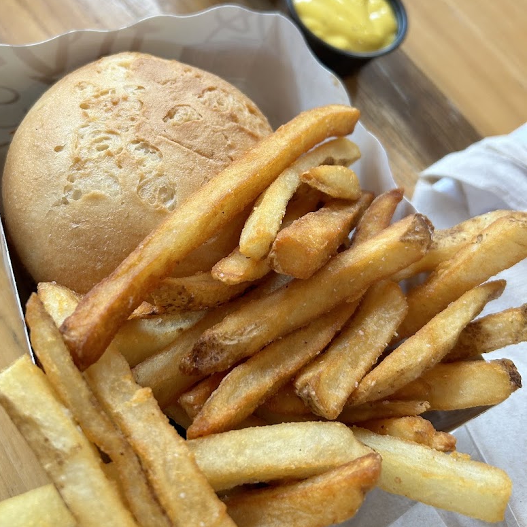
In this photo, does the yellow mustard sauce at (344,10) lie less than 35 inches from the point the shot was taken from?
Yes
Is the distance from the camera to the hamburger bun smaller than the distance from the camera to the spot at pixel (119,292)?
No
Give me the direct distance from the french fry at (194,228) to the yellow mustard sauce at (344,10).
Approximately 7.3 inches
